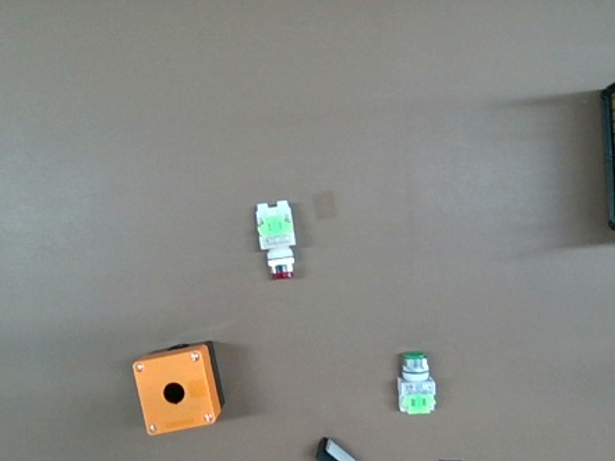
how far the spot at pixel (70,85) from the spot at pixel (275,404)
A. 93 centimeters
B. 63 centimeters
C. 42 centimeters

C

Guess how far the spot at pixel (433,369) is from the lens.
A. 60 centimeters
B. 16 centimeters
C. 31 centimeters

A

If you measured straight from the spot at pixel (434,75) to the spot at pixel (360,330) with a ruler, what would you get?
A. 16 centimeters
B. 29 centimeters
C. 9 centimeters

B

